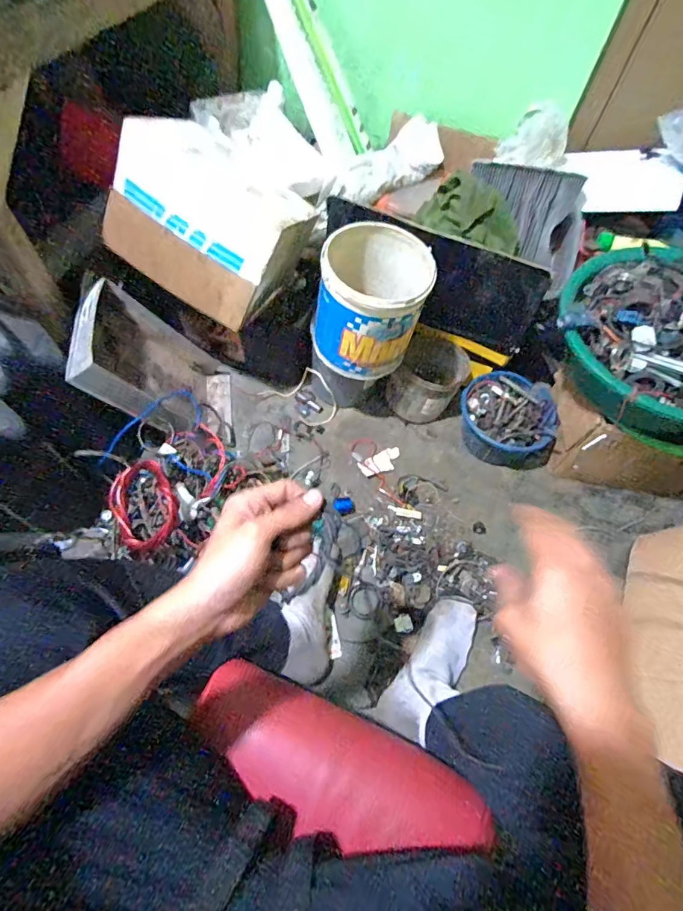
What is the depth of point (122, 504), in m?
0.73
